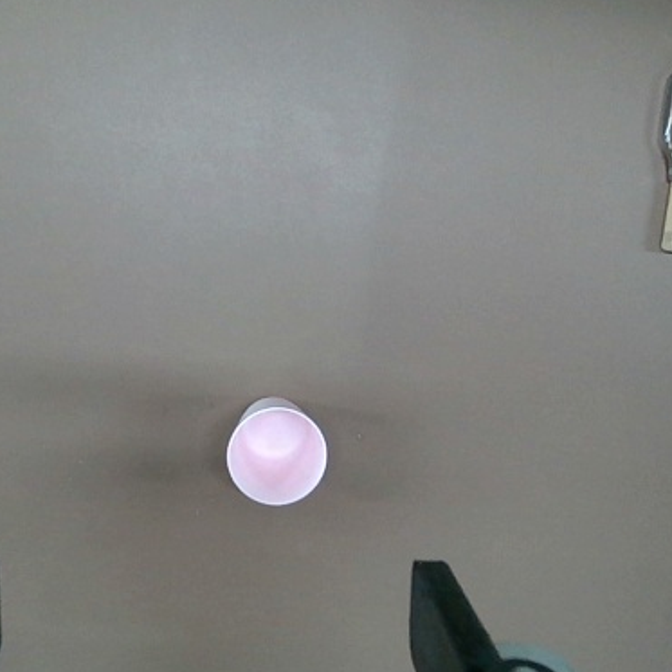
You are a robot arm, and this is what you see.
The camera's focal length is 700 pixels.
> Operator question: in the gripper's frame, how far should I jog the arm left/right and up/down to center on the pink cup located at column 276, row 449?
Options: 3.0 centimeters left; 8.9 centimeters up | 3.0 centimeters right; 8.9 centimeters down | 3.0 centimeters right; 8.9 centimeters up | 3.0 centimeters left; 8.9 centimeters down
3.0 centimeters right; 8.9 centimeters down
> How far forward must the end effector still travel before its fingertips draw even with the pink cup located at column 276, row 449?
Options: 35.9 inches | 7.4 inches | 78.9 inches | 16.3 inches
16.3 inches
